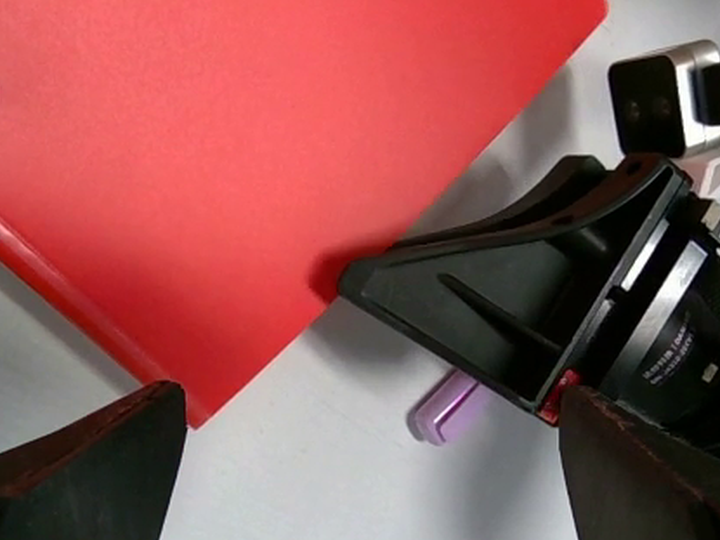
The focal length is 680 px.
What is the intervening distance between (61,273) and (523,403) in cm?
15.1

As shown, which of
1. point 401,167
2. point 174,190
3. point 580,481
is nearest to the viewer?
point 580,481

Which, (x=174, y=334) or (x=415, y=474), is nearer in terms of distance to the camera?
(x=174, y=334)

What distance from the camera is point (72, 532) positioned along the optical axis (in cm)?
9.9

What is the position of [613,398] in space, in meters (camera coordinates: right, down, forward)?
(0.088, 0.045, 0.229)

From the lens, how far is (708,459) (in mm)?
92

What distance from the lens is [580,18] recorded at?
0.281 metres

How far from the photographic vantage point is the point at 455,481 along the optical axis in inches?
14.19

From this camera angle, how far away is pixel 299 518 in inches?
11.86

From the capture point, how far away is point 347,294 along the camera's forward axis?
0.733 feet

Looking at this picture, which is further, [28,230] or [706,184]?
[706,184]

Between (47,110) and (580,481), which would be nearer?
(580,481)

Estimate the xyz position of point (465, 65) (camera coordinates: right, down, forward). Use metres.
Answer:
(0.039, -0.075, 0.255)

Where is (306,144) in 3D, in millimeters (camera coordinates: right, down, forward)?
(-17, -40, 228)

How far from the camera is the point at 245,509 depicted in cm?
28.2

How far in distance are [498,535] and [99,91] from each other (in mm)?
335

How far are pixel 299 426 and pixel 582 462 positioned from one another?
6.99 inches

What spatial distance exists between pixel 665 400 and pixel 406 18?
0.168 meters

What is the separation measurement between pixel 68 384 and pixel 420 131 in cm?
14.9

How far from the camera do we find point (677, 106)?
260mm

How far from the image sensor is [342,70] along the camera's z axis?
229 mm

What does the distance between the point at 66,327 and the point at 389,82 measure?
0.134m

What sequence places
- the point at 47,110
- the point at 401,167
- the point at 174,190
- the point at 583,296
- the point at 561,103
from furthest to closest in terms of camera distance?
the point at 561,103 > the point at 401,167 > the point at 583,296 > the point at 174,190 > the point at 47,110
